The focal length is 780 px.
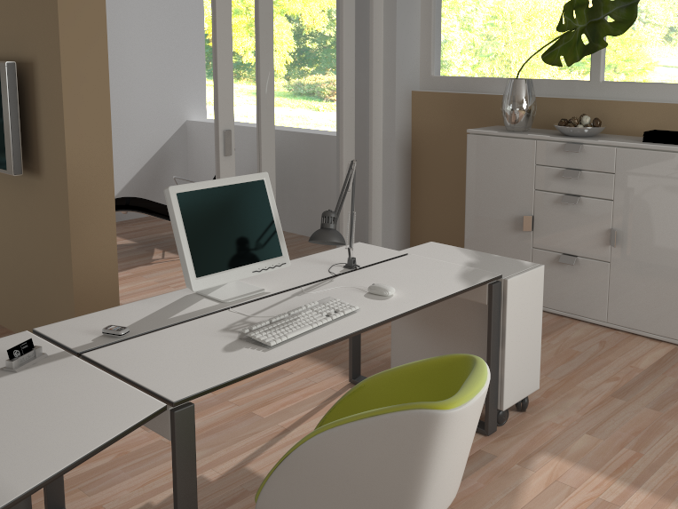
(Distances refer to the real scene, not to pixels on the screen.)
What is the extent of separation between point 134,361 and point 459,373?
0.96m

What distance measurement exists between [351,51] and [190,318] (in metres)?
3.08

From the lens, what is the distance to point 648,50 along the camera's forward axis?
14.9 ft

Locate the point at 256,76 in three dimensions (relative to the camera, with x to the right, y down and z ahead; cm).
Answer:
(-51, -109, 475)

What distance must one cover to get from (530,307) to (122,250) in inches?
155

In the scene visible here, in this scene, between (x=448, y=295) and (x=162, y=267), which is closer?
(x=448, y=295)

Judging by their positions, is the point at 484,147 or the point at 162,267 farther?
the point at 162,267

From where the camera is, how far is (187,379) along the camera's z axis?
225 centimetres

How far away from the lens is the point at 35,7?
3799 millimetres

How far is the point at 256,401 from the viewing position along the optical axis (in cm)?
371

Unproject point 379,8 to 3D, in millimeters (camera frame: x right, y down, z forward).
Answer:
(289, -1768, 5476)

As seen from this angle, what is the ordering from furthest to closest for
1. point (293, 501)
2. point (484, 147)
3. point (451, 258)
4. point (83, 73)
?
1. point (484, 147)
2. point (83, 73)
3. point (451, 258)
4. point (293, 501)

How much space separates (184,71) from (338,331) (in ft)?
18.4

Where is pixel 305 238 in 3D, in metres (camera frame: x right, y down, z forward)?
(-0.22, -0.11, 5.32)

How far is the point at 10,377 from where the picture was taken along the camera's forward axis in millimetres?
2278

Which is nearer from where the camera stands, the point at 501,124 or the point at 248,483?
the point at 248,483

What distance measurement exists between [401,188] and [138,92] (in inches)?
116

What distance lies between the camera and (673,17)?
4412 millimetres

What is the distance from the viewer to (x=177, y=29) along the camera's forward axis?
7454mm

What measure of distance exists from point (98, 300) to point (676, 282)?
309 cm

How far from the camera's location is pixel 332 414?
7.64 ft

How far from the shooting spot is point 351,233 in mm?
3285

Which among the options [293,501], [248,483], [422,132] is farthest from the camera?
[422,132]
